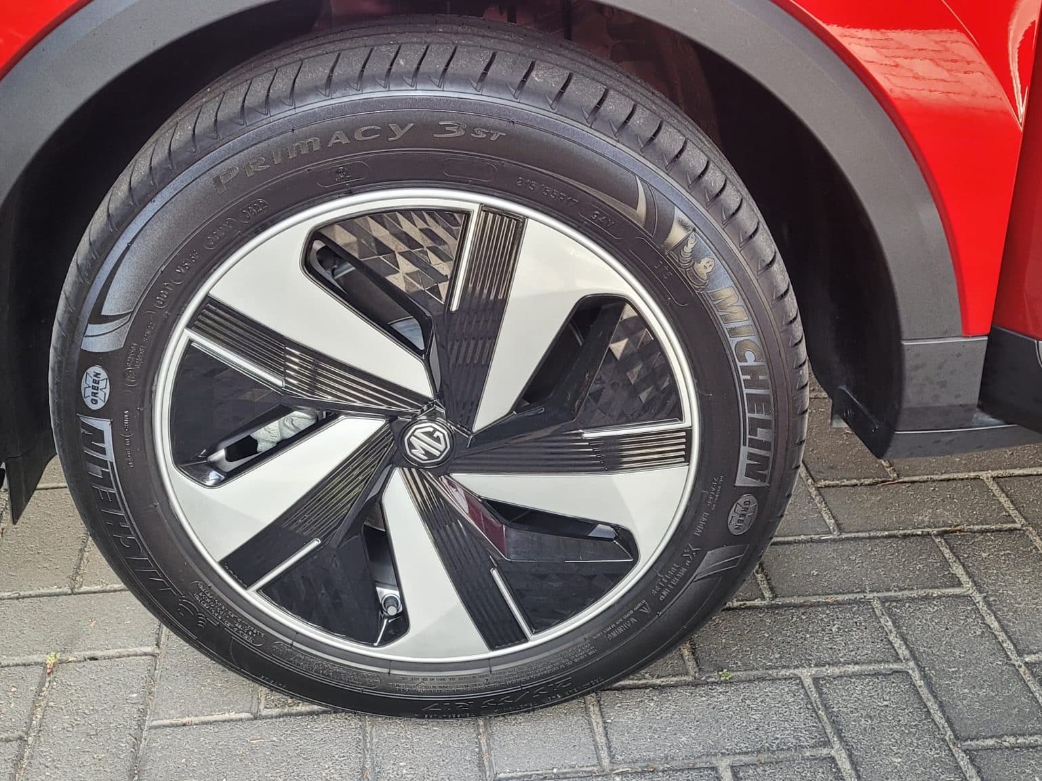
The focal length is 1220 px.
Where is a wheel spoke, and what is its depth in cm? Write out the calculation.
Location: (314, 313)
Opposite edges: (235, 261), (430, 393)
Apparent span = sqrt((430 - 235)**2 + (393 - 261)**2) = 235 px
Actual span ~ 19.3 cm
Depth = focal length * actual span / apparent span = 1220 * 19.3 / 235 = 100.2 cm
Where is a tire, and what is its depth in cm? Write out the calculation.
Location: (452, 439)
Opposite edges: (57, 346), (801, 398)
Apparent span = sqrt((801 - 57)**2 + (398 - 346)**2) = 746 px
Actual span ~ 62.7 cm
Depth = focal length * actual span / apparent span = 1220 * 62.7 / 746 = 102.5 cm
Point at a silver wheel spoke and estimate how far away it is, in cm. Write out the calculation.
Location: (268, 486)
Opposite edges: (194, 530), (381, 420)
Apparent span = sqrt((381 - 194)**2 + (530 - 420)**2) = 217 px
Actual span ~ 19.1 cm
Depth = focal length * actual span / apparent span = 1220 * 19.1 / 217 = 107.4 cm
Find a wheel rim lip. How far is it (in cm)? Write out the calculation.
Location: (401, 204)
Opposite edges: (156, 396), (697, 412)
Apparent span = sqrt((697 - 156)**2 + (412 - 396)**2) = 541 px
Actual span ~ 44.1 cm
Depth = focal length * actual span / apparent span = 1220 * 44.1 / 541 = 99.4 cm
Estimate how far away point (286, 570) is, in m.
1.115
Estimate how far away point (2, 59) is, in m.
0.918
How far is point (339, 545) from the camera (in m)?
1.104
